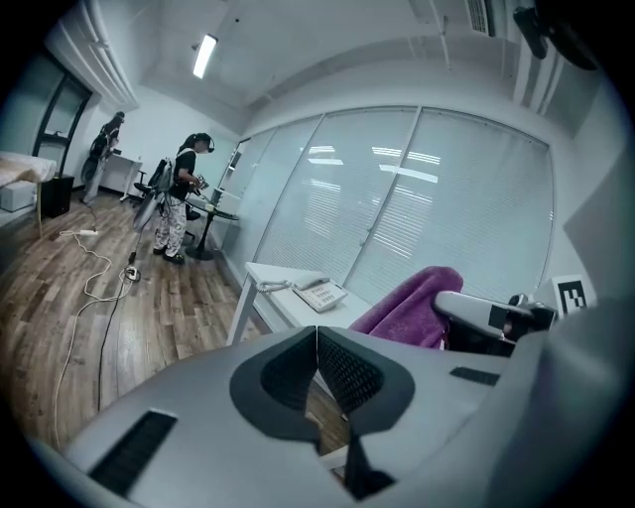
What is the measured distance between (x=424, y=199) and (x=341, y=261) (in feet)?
2.248

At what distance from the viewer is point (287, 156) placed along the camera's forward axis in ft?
5.618

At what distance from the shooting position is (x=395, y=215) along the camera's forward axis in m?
0.900

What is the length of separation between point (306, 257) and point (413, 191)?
93.5 centimetres

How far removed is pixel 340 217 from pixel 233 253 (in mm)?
1754

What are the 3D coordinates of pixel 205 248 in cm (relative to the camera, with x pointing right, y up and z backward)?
(-191.6, 8.8, -223.0)

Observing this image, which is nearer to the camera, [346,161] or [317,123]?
[346,161]

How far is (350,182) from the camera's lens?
1.128 m

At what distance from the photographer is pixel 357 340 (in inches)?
3.30

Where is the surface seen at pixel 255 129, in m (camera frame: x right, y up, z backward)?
(-1.442, 2.879, -2.747)

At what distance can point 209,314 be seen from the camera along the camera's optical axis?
1.125m

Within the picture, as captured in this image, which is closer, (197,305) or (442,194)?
(442,194)

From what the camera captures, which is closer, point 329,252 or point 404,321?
point 404,321

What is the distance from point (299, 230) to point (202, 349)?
1.220 metres

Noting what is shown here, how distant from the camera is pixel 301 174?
58.70 inches

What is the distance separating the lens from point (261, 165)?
6.879 feet

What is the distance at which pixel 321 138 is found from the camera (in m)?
1.427

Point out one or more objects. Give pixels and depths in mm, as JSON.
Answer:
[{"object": "cloth", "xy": [409, 308], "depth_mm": 146}, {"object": "telephone", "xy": [318, 294], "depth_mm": 591}]
